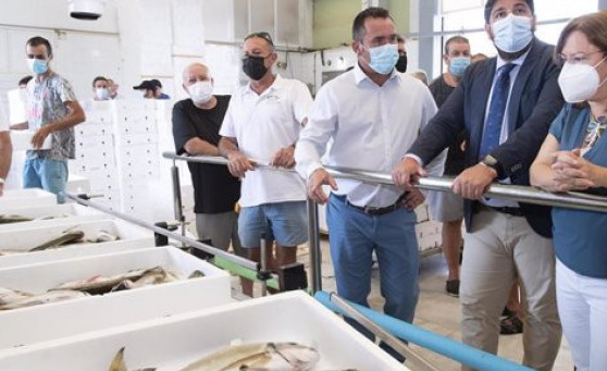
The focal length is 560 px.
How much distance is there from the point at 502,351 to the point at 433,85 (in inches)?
68.9

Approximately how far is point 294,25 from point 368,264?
37.6ft

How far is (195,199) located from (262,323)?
229 centimetres

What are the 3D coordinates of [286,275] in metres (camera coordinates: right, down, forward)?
(-0.04, 0.21, 1.27)

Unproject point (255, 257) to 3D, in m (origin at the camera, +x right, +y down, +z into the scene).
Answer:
(-0.26, 0.39, 3.06)

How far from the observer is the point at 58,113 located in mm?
3871

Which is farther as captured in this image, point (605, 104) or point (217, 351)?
point (605, 104)

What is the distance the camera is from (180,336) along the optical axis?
100 cm

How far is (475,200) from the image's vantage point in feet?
6.29

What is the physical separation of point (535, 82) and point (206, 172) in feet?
6.32

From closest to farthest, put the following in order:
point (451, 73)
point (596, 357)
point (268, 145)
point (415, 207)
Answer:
point (596, 357) → point (415, 207) → point (268, 145) → point (451, 73)

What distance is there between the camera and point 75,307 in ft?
3.88

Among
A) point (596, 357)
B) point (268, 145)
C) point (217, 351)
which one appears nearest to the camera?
point (217, 351)

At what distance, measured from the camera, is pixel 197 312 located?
102 centimetres

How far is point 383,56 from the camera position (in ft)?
7.05

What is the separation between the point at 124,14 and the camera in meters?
8.98

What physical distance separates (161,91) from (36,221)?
5806 mm

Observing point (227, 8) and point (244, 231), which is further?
point (227, 8)

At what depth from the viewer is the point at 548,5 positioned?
8563 millimetres

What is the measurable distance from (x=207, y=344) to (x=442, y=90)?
9.33 ft

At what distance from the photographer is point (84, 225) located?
6.64 feet

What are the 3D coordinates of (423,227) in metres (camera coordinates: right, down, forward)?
(0.95, 0.33, 4.33)

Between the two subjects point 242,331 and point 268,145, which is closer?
point 242,331
